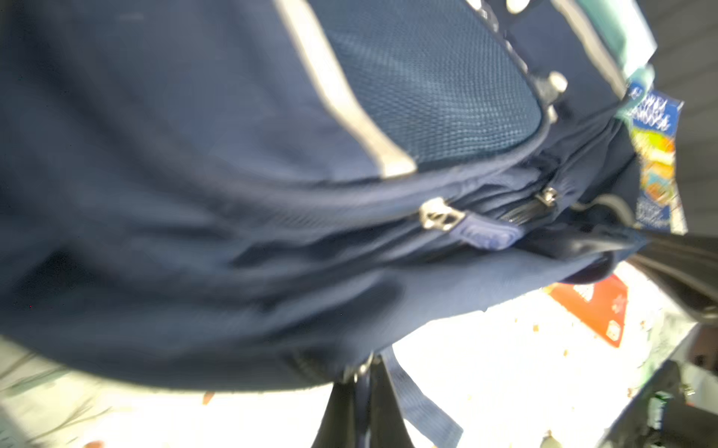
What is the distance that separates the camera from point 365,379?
7.7 centimetres

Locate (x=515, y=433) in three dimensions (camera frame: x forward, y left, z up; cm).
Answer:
(24.1, -15.1, -18.9)

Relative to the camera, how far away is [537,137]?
4.08 inches

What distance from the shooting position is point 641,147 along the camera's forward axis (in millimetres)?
342

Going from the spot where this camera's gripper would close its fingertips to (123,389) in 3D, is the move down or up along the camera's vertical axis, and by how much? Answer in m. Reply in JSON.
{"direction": "down", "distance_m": 0.031}

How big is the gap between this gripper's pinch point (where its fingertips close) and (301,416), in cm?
10.5

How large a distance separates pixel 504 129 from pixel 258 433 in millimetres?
202

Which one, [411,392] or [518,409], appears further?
[518,409]

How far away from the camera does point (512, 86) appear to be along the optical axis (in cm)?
10.6

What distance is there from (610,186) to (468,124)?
165 millimetres

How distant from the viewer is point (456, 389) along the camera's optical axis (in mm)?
217

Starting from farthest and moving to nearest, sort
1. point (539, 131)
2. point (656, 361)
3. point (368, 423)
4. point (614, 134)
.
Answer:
1. point (656, 361)
2. point (614, 134)
3. point (539, 131)
4. point (368, 423)

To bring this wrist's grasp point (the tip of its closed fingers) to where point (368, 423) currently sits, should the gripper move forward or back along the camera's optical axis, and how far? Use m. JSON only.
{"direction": "back", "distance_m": 0.031}

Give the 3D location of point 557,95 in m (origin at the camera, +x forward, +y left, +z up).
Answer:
(0.182, -0.144, 0.087)

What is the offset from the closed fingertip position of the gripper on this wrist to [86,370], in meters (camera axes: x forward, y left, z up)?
(0.024, 0.127, -0.014)

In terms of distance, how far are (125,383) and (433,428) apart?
0.211m

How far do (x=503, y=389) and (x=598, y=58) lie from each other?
28.4 centimetres

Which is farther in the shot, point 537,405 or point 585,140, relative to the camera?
point 537,405

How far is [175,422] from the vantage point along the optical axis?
139 mm

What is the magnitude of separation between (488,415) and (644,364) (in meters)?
0.305

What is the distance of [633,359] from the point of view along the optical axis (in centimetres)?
33.9

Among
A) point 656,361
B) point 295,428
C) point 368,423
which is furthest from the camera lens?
point 656,361

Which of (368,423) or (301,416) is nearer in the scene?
(368,423)

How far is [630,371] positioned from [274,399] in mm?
457

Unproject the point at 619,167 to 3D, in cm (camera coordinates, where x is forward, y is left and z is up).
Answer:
(18.6, -19.4, 3.9)

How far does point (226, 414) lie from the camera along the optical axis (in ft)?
0.487

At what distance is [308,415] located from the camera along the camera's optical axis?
167mm
